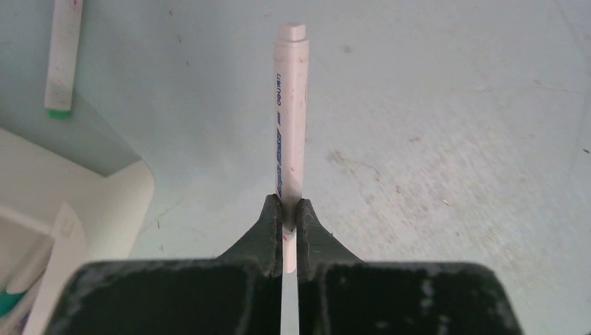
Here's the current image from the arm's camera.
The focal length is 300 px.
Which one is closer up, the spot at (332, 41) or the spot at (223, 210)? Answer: spot at (332, 41)
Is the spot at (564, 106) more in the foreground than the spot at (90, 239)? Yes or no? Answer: no
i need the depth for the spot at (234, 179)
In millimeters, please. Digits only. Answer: 211
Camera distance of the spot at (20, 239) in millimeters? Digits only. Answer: 206
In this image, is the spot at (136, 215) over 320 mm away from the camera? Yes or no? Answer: no
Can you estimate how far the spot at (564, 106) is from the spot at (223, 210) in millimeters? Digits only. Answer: 251
